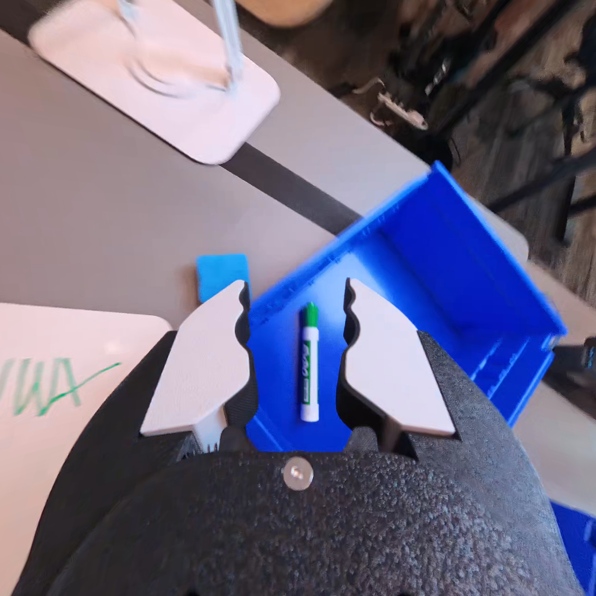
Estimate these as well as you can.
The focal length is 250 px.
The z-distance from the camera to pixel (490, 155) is 60.5 in.
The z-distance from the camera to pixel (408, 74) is 55.9 in.
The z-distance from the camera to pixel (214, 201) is 11.2 in.
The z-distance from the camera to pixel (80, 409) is 8.6 in.
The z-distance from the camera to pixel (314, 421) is 10.0 in.
